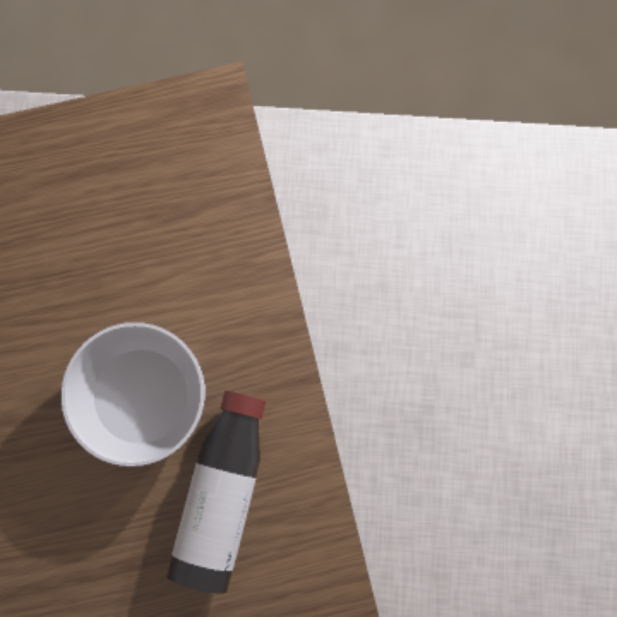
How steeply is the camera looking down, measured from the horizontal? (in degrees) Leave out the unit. 80
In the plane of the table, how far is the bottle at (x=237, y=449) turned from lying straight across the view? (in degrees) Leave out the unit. 76
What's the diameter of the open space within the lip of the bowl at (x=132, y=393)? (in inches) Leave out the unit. 3.6
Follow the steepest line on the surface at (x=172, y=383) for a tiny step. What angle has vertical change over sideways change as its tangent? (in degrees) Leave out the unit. 0
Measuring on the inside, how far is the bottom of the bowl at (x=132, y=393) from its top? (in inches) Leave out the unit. 1.3
